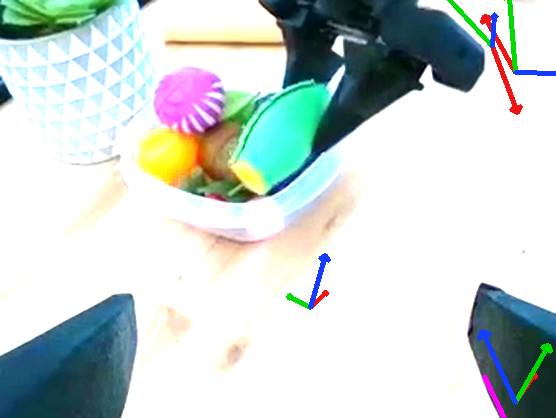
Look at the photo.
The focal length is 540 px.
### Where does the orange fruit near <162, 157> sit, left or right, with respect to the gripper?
left

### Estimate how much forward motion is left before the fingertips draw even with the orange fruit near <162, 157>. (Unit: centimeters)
roughly 31.3 centimeters

